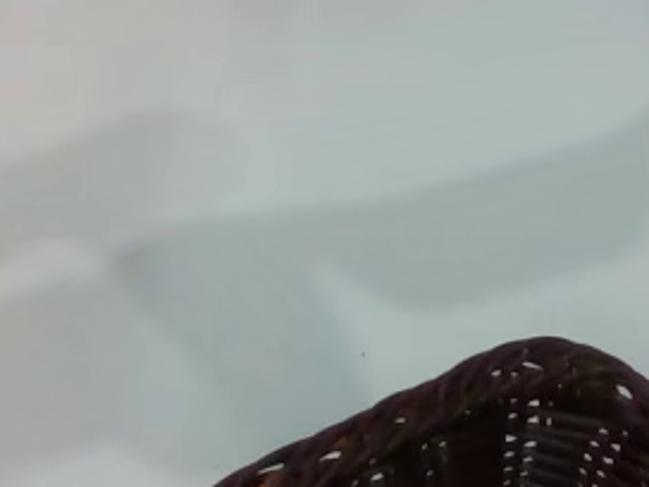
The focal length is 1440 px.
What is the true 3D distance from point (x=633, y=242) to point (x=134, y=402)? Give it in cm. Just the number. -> 20.3
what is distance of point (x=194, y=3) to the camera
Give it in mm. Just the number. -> 688
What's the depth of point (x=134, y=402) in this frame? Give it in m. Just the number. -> 0.537
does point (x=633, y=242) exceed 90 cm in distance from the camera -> No
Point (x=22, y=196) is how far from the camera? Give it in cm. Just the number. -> 61.2
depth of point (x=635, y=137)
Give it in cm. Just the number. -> 60.8
